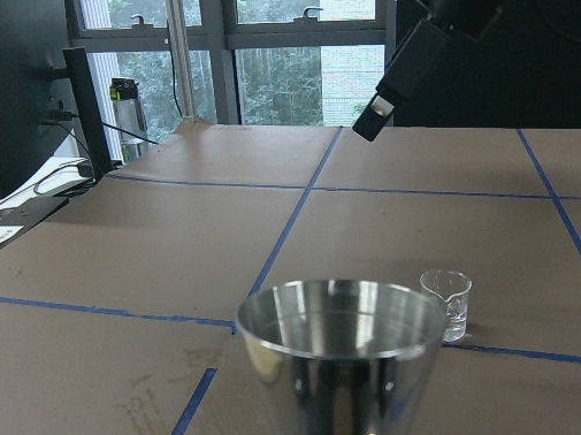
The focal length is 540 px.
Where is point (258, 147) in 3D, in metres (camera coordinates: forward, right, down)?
(1.168, -0.070, -0.152)

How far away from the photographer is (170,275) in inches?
27.17

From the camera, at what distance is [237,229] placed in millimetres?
803

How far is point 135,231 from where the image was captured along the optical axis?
2.668 ft

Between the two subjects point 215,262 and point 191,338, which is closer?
point 191,338

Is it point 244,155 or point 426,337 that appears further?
point 244,155

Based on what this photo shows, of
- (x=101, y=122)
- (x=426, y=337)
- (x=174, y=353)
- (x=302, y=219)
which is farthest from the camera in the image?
(x=101, y=122)

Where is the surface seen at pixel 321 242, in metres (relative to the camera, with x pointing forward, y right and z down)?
(0.751, 0.044, 0.035)

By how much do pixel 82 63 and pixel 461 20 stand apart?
0.833 meters

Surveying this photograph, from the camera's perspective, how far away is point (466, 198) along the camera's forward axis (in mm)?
865

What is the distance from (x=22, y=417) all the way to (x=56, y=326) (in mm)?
139

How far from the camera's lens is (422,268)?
0.672 metres

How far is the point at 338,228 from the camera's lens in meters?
0.789

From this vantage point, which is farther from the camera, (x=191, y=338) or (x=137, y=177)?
(x=137, y=177)

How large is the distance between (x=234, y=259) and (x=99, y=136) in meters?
0.551

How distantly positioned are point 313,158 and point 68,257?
20.44 inches

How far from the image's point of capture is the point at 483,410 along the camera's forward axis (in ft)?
1.493

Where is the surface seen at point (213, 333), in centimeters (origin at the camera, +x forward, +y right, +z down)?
(57.4, -8.2, 12.4)

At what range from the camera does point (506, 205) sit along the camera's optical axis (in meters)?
0.829

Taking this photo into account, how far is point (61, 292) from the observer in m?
0.666

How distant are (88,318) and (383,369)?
1.633 ft

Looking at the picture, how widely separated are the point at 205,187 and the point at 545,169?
2.011ft

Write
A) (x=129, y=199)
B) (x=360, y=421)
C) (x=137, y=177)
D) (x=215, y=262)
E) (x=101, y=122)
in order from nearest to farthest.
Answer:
(x=360, y=421) < (x=215, y=262) < (x=129, y=199) < (x=137, y=177) < (x=101, y=122)
